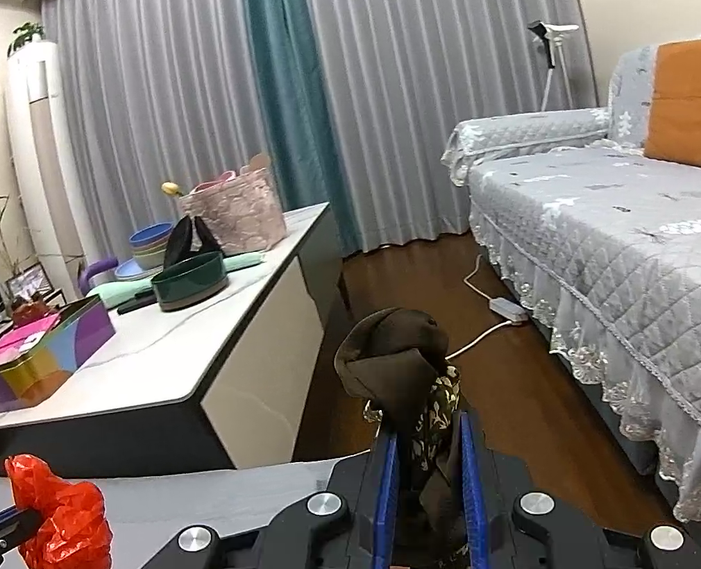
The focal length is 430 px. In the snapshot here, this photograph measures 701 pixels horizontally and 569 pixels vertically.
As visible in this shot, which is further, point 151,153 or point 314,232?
point 151,153

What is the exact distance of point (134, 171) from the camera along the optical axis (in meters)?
2.21

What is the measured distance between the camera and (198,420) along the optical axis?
41.6 cm

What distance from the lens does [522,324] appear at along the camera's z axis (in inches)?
45.73

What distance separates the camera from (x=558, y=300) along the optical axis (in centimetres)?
77.1

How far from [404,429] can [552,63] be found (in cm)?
219.5

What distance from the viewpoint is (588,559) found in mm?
51

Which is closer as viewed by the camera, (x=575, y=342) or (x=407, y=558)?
(x=407, y=558)

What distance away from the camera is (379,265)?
2.06m

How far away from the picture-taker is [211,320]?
23.77 inches

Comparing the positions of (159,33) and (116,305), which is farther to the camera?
(159,33)

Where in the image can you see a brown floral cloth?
(423, 414)

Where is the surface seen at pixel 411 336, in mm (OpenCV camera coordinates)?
(17, 14, 118)

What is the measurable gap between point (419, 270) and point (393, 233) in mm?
472

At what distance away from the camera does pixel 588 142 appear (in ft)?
4.89

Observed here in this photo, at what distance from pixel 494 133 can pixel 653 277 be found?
1287 mm

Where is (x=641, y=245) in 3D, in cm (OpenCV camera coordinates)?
(36.4, -5.7, 44.8)

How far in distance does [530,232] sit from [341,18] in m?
1.71
